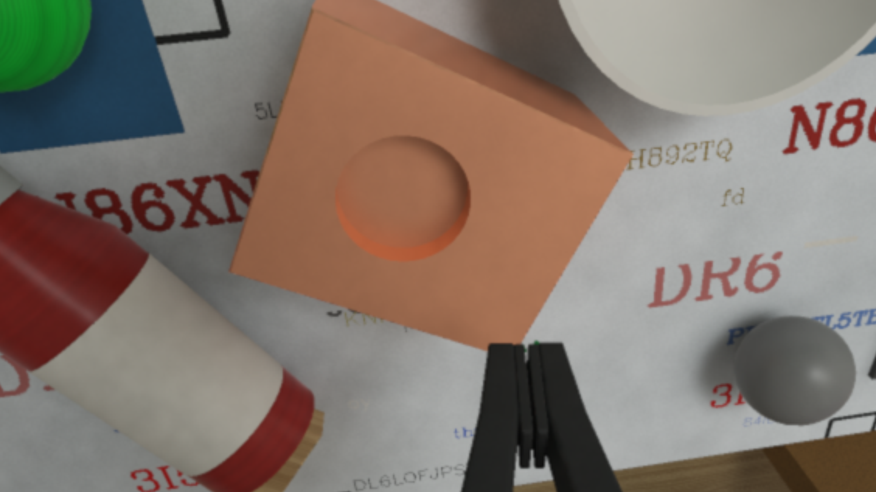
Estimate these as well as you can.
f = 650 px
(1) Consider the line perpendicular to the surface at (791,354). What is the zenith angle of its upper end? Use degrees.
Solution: 63 deg
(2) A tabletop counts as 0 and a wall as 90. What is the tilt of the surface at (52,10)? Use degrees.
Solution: 63 deg
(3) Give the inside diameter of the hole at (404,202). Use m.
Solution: 0.03 meters
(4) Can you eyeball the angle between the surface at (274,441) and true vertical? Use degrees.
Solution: 49 deg
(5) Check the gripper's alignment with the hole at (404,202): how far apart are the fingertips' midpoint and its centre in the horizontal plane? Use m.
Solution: 0.03 meters
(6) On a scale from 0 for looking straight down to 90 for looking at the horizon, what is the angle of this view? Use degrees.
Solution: 27 deg
